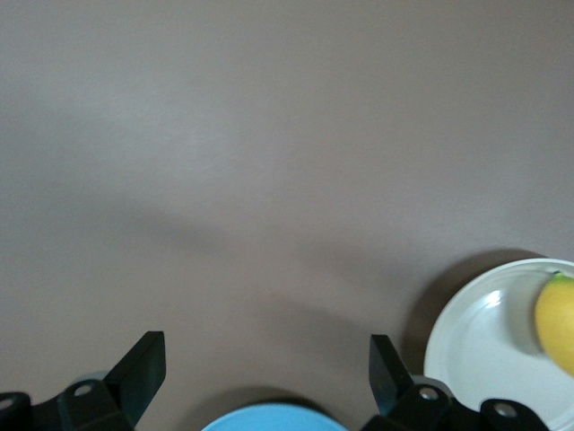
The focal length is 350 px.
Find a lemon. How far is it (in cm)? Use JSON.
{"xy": [558, 318], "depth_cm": 28.8}
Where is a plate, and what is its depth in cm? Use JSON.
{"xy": [475, 345], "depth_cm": 31.9}
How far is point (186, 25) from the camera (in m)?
0.309
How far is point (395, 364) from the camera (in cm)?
12.4
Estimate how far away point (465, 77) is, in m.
0.312
